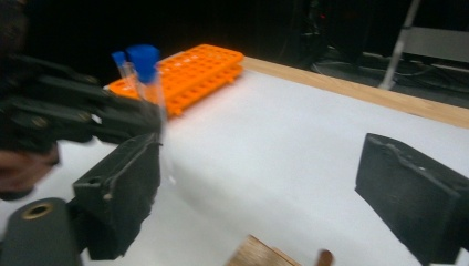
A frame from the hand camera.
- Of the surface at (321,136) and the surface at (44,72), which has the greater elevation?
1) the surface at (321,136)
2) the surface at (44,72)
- 2
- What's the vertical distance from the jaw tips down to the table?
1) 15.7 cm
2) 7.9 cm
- 1
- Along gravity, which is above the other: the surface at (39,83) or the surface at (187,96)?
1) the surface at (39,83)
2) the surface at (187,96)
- 1
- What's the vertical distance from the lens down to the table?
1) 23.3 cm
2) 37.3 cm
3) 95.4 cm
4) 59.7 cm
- 1
